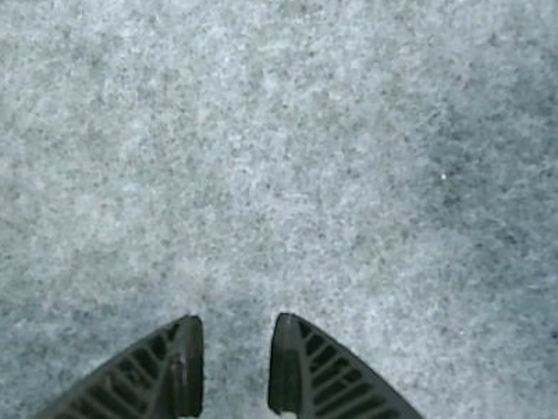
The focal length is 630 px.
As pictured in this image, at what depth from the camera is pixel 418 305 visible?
140 millimetres

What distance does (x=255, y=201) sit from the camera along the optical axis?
14.5cm

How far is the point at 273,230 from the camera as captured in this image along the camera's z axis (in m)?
0.144

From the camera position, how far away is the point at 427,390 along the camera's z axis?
0.447 feet

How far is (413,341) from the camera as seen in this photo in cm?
13.8

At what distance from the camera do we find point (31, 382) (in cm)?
14.2
